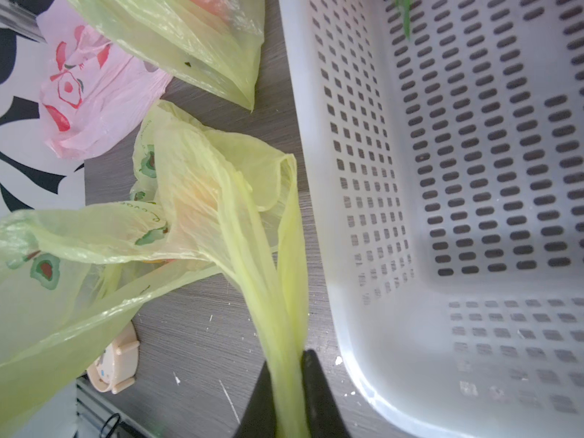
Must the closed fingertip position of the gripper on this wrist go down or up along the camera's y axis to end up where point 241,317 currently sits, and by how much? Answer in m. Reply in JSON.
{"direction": "down", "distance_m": 0.062}

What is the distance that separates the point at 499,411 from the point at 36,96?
0.83m

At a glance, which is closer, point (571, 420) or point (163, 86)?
point (571, 420)

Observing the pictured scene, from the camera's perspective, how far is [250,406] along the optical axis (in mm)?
71

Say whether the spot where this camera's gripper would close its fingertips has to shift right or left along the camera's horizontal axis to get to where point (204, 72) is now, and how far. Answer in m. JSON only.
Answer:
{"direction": "left", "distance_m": 0.095}

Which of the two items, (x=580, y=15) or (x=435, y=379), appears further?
(x=580, y=15)

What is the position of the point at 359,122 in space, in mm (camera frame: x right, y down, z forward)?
(45, -60, 162)

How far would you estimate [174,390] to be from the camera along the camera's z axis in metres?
0.38

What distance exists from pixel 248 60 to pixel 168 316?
1.163 ft

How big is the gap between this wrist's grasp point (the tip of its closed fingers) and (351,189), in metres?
0.09

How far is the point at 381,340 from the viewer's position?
5.10 inches

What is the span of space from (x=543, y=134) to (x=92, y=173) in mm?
690

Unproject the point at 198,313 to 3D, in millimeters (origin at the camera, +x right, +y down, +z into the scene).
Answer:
(-132, 124, 350)

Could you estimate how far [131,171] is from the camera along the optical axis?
1.446ft

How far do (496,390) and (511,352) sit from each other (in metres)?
0.03

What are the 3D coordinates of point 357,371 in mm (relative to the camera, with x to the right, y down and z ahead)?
(32, 70, 119)

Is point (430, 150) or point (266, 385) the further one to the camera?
point (430, 150)

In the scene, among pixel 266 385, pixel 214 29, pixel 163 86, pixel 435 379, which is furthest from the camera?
pixel 163 86

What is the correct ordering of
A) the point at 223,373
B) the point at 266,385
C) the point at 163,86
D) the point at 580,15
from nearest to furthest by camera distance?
the point at 266,385
the point at 580,15
the point at 223,373
the point at 163,86

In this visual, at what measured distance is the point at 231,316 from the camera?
314 millimetres

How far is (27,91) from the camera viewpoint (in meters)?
0.53

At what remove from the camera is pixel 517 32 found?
161 millimetres

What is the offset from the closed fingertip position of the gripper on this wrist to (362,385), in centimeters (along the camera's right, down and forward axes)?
(3.1, 2.4, 2.3)

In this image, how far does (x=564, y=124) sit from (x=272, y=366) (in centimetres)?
21.6

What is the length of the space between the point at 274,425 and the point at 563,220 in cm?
20.2

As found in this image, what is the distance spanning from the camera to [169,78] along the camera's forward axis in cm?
36.7

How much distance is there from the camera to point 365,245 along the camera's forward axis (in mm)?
142
